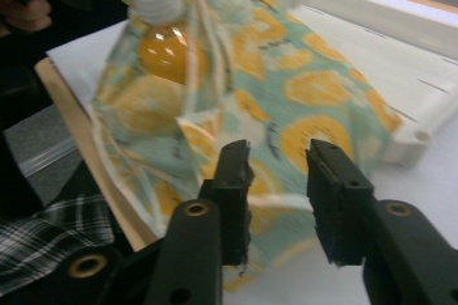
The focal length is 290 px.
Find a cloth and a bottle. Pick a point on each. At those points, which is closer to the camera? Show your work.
Cloth: pixel (24, 245), depth: about 33.6 cm
Bottle: pixel (159, 4), depth: about 18.2 cm
Depths: 18.2 < 33.6
Closer: bottle
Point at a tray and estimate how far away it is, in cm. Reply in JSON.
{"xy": [429, 62], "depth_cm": 35.9}
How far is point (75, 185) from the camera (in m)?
0.436
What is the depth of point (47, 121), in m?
1.433
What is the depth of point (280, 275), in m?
0.217
